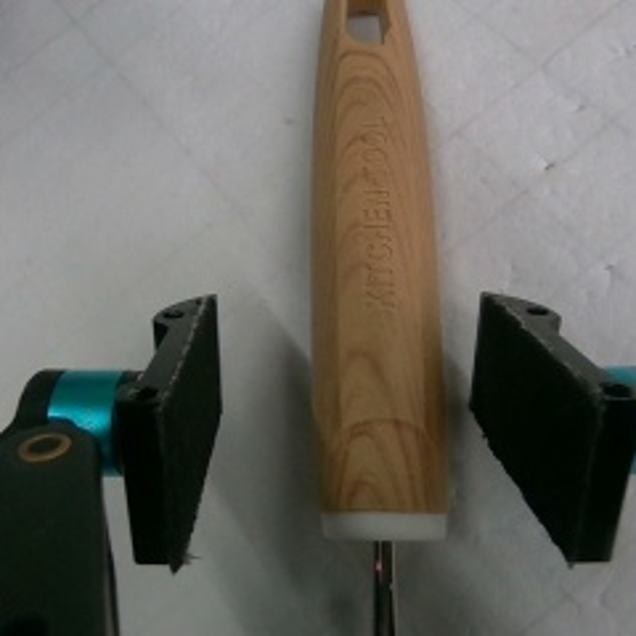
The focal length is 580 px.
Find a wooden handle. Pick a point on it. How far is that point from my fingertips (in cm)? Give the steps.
Where the fingertips would meet: at (333, 351), depth: about 11.2 cm
Wooden handle: at (377, 321), depth: about 9.9 cm
Forward = object depth - fingertip depth = 9.9 - 11.2 = -1.3 cm
Right of the fingertips: about 0.6 cm
Down from the fingertips: about -0.6 cm
Straight-line distance = sqrt(forward^2 + right^2 + down^2) = sqrt((-1.3)^2 + 0.6^2 + (-0.6)^2) = 1.6 cm
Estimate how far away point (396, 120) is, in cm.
11.5
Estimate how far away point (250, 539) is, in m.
0.109
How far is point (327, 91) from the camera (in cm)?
12.1
